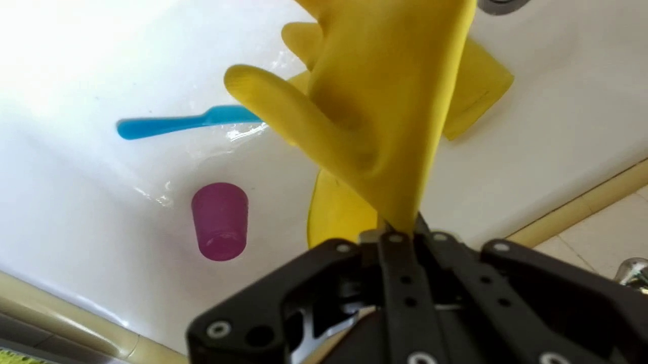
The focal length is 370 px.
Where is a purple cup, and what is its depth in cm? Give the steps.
Location: (219, 202)
Edges: (219, 182), (219, 261)
Span in pixels = 261 - 182 = 79 px
Actual span ≈ 10.3 cm
Distance = focal length · actual span / span in pixels = 370 · 10.3 / 79 = 48.2 cm
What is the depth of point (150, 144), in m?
0.44
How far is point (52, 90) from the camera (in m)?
0.37
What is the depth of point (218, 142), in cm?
46.3
